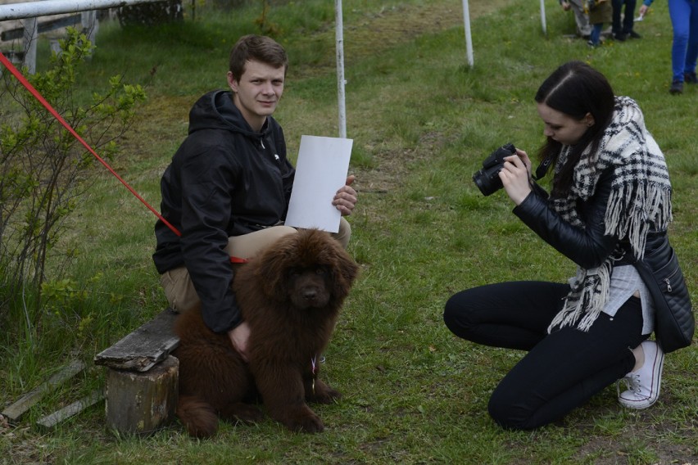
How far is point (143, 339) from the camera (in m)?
3.770
